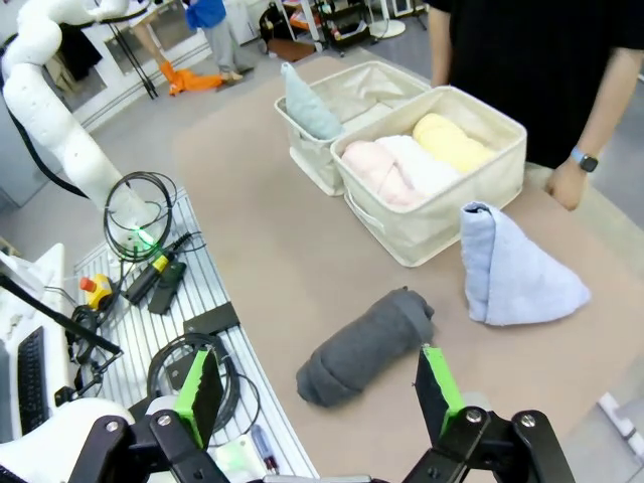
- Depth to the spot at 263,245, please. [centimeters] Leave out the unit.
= 69.9
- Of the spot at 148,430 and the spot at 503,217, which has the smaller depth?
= spot at 148,430
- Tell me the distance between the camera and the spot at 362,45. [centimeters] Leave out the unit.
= 293.7
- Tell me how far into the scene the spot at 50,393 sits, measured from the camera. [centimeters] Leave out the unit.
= 70.8
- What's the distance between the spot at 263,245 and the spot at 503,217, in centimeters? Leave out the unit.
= 45.0
